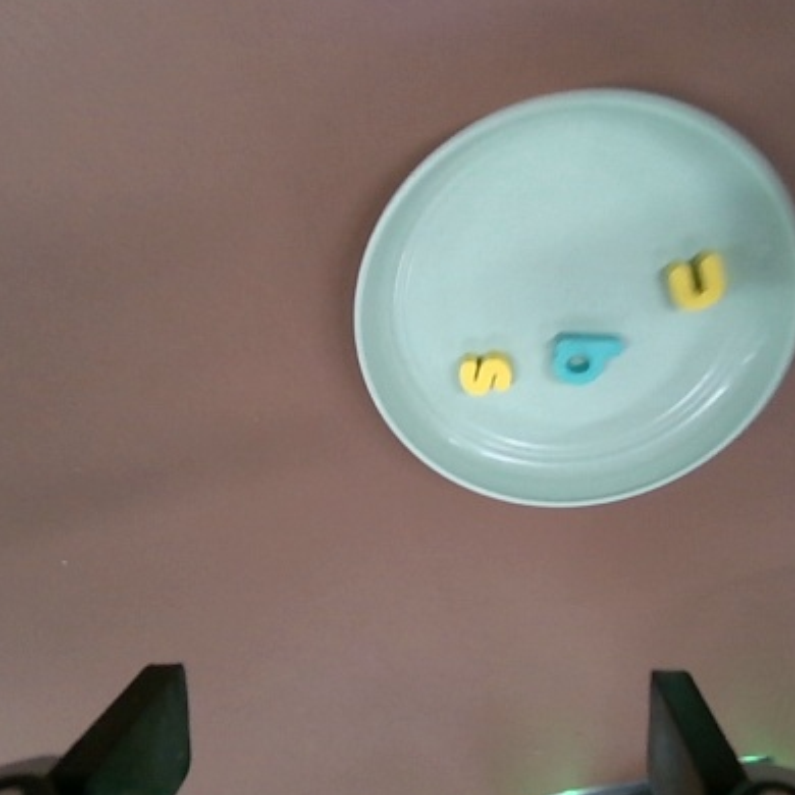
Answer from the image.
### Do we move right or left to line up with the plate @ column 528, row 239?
right

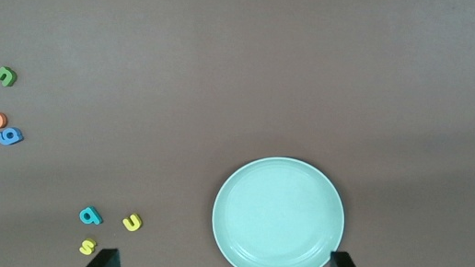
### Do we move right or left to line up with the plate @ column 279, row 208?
right

